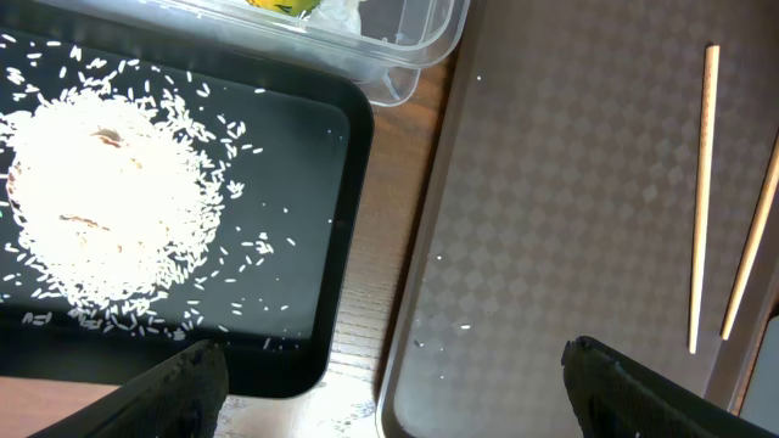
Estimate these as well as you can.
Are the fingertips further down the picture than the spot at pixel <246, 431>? No.
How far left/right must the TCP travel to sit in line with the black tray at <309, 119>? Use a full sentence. Relative to the jaws, the side-to-side position of the black tray at <309, 119> is 5.2 centimetres left.
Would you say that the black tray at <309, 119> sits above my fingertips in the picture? Yes.
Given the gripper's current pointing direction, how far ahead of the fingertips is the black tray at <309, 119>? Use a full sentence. Ignoring sideways offset, the black tray at <309, 119> is ahead of the fingertips along the gripper's pointing direction by 18.0 centimetres.
